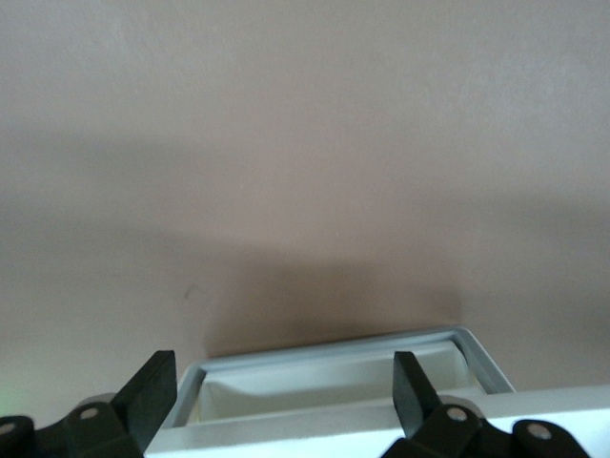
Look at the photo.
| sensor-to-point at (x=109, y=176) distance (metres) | 0.334 |
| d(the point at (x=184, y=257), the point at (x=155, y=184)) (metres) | 0.073 |
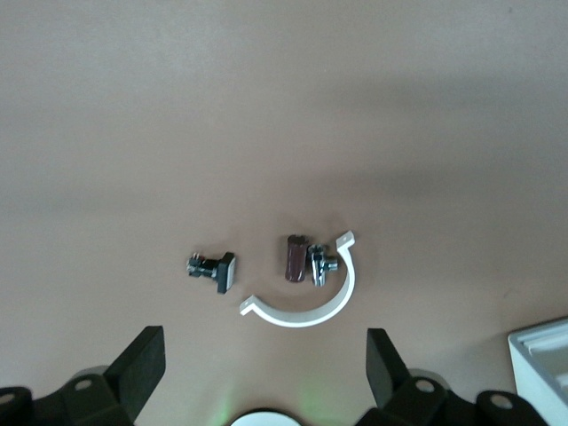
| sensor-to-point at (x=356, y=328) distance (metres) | 0.544 |
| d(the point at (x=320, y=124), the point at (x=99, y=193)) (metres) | 0.299 |
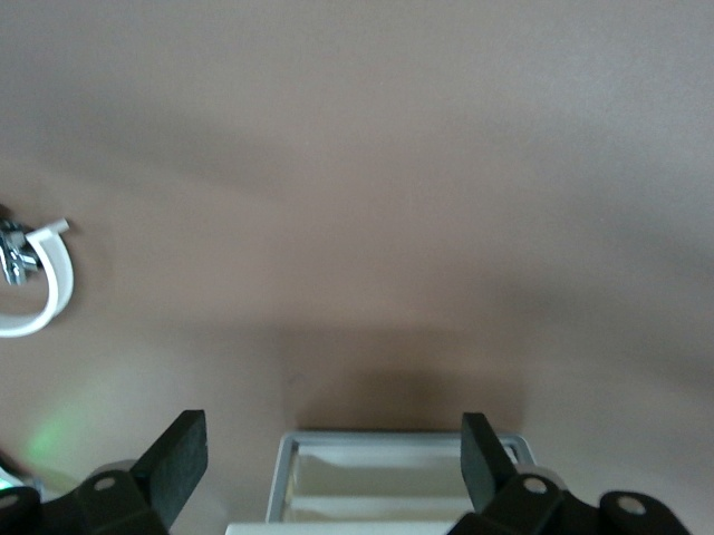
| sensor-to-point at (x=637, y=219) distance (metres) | 0.376 |
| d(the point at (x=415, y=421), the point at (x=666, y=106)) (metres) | 0.390 |
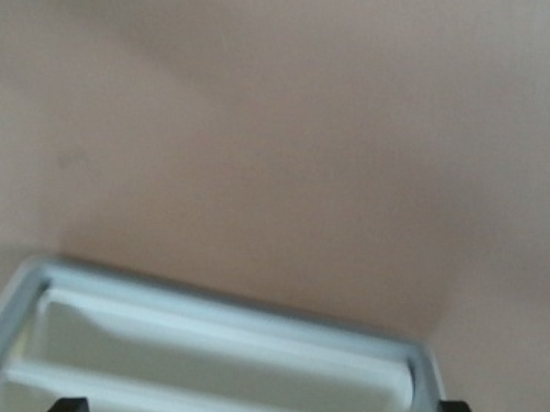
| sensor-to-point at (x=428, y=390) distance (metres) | 0.384 |
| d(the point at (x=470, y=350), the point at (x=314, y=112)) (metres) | 0.218 |
